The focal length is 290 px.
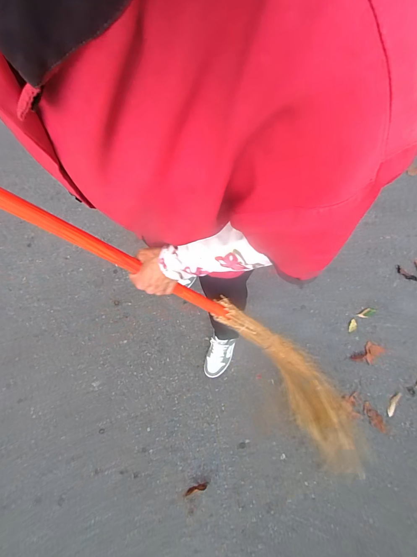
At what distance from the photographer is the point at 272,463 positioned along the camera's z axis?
3.471 ft

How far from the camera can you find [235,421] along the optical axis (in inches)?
42.69

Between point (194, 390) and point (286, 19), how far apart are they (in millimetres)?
1142

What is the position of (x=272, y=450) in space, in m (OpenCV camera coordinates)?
(0.238, 0.637, 1.069)

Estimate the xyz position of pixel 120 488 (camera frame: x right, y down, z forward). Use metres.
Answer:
(-0.312, 0.743, 1.021)

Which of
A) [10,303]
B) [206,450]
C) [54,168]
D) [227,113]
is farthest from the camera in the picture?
[10,303]

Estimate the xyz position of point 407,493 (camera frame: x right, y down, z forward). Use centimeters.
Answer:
(70.5, 76.0, 101.7)

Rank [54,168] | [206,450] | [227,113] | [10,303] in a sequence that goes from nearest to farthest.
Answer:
1. [227,113]
2. [54,168]
3. [206,450]
4. [10,303]

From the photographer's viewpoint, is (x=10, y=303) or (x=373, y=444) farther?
(x=10, y=303)

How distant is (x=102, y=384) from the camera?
110.8 centimetres

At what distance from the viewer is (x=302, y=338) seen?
1.155 m

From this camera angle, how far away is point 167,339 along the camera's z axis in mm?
1158

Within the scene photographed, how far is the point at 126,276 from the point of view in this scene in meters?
1.211

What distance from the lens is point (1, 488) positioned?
101.6cm

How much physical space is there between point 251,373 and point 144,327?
463 mm

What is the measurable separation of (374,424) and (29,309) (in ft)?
4.671

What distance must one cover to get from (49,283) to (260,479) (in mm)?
1115

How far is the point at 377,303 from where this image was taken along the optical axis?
3.942 feet

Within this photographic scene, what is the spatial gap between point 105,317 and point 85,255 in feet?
0.917

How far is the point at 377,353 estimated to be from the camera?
1.152 meters

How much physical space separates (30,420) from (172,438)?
0.533 metres

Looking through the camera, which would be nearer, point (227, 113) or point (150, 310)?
point (227, 113)

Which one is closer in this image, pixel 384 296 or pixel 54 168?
pixel 54 168
